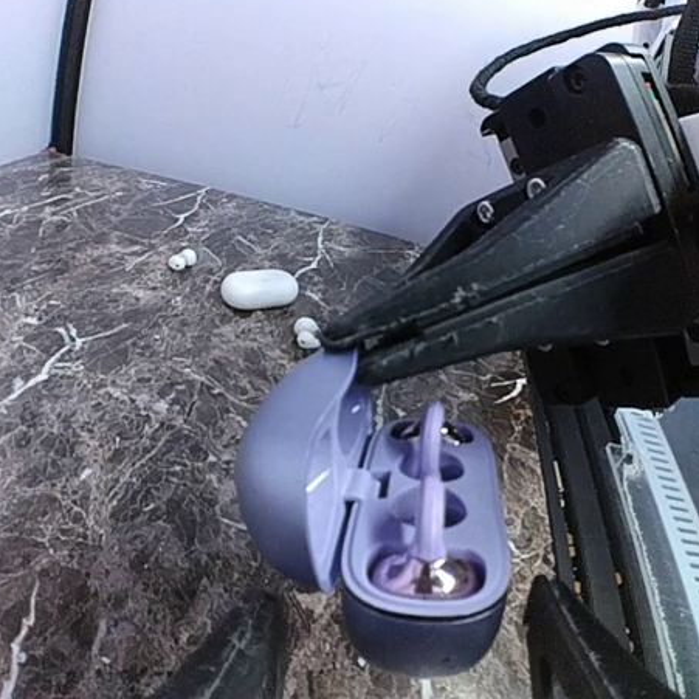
> The lavender charging case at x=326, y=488, left or right of the fingertips, and how much? Report lengths in meters.
Best guess: 0.013 m left.
> In the image, to point at the lavender charging case, up or down for the end effector?
The gripper should go up.
